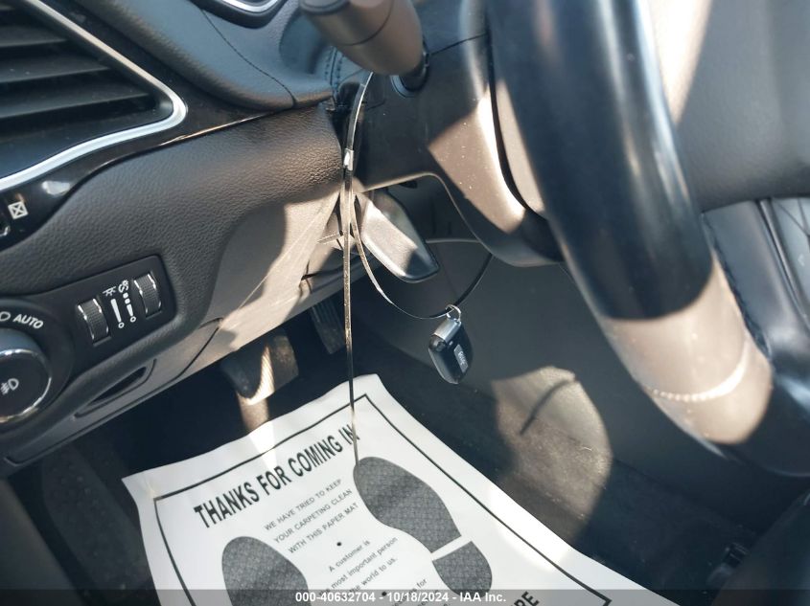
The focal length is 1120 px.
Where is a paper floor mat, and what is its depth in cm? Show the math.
Location: (354, 522)
Endpoints: (127, 487), (668, 602)
Size in pixels = √((668 - 127)² + (602 - 487)²) = 553 px
Real size ≈ 49.4 cm
Distance from the camera = focal length × real size / size in pixels = 1120 × 49.4 / 553 = 100.1 cm
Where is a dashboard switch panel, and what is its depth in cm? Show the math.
Location: (110, 308)
Endpoints: (66, 327), (168, 285)
Size in pixels = √((168 - 66)² + (327 - 285)²) = 110 px
Real size ≈ 7.6 cm
Distance from the camera = focal length × real size / size in pixels = 1120 × 7.6 / 110 = 77.4 cm
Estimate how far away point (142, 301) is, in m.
0.786
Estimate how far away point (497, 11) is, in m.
0.653
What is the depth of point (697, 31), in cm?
71.2
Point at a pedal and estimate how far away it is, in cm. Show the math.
Location: (261, 367)
Endpoints: (233, 386), (291, 346)
Size in pixels = √((291 - 233)² + (386 - 346)²) = 70 px
Real size ≈ 7.1 cm
Distance from the camera = focal length × real size / size in pixels = 1120 × 7.1 / 70 = 113.6 cm
